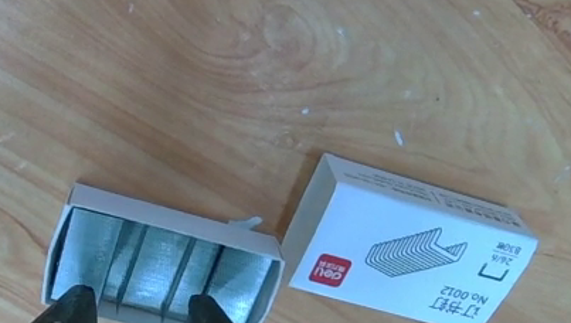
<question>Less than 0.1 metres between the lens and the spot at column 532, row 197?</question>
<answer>No</answer>
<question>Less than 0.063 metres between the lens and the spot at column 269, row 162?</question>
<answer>No</answer>
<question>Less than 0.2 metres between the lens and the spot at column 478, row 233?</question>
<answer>Yes</answer>
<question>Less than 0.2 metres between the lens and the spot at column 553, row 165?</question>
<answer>Yes</answer>
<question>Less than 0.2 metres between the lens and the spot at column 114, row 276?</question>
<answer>Yes</answer>
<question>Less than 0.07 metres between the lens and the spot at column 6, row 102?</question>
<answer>No</answer>
